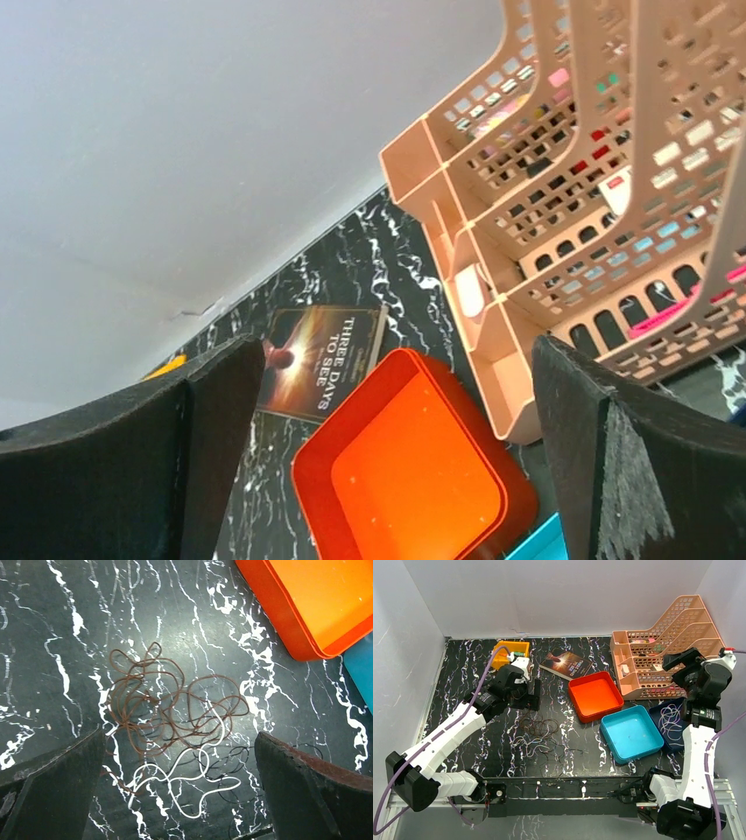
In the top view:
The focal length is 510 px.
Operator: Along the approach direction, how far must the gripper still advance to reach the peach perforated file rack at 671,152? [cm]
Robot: Approximately 18.5 centimetres
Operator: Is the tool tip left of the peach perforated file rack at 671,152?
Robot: Yes
